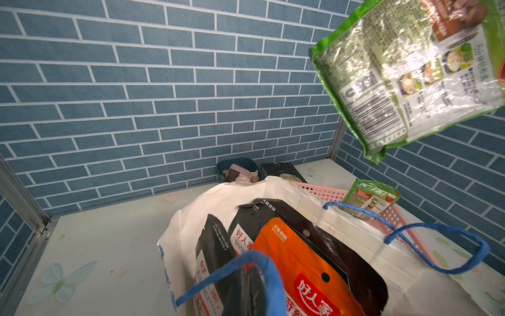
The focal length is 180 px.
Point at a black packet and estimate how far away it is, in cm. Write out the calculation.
Position in the image: (281, 169)
Edges: (262, 165), (300, 174)
Apparent span = sqrt((300 - 262)^2 + (174 - 165)^2) = 39 px
Real span: about 16.8 cm
Distance from the camera = focal length * real span / apparent span = 180 * 16.8 / 39 = 77.5 cm
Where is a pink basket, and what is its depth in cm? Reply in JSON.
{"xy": [328, 194], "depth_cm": 61.2}
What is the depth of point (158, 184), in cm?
63.0
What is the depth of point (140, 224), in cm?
52.2
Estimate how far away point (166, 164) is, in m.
0.61
